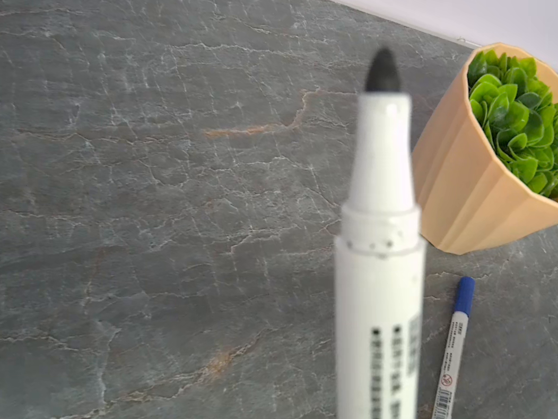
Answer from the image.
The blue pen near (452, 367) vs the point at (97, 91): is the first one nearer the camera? Yes
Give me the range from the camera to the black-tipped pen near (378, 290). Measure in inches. 1.9
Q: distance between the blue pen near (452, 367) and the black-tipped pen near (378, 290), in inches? 10.2
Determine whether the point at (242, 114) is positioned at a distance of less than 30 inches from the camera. Yes
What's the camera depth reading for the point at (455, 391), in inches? 9.5
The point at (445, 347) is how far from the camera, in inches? 10.6
